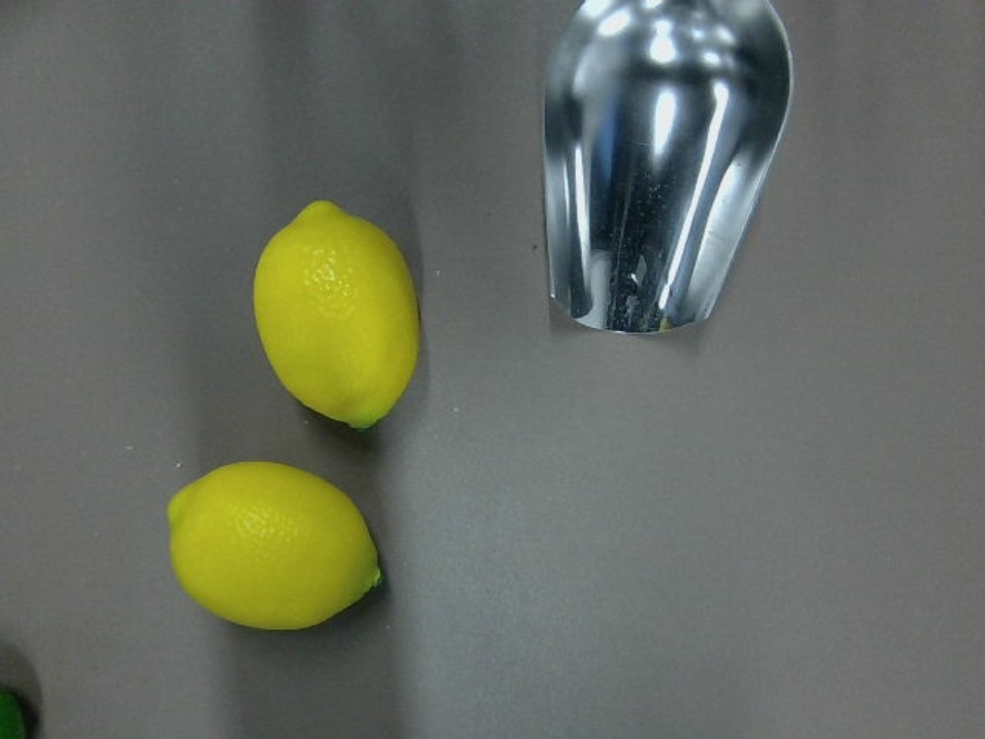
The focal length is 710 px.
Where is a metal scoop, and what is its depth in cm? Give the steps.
Pixel: (668, 91)
Edge pixels: (545, 166), (767, 166)
Span in the image = 767 - 545 = 222 px
Real span: about 9.1 cm
Depth = focal length * real span / span in the image = 710 * 9.1 / 222 = 29.1 cm
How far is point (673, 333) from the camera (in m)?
0.330
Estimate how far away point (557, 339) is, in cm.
33.1
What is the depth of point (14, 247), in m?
0.329
